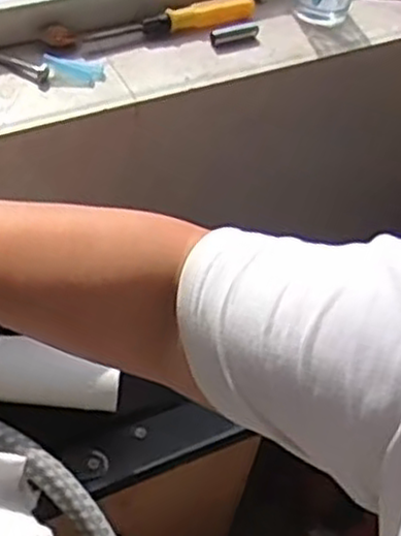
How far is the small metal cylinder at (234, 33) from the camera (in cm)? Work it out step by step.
Endpoints: (209, 40), (259, 31)
Physical size ≈ 4.2 cm
Size in pixels = √((259 − 209)² + (40 − 31)²) = 51 px
Focal length ≈ 750 px
Distance from the camera = focal length × physical size ÷ size in pixels = 750 × 4.2 ÷ 51 = 61.8 cm
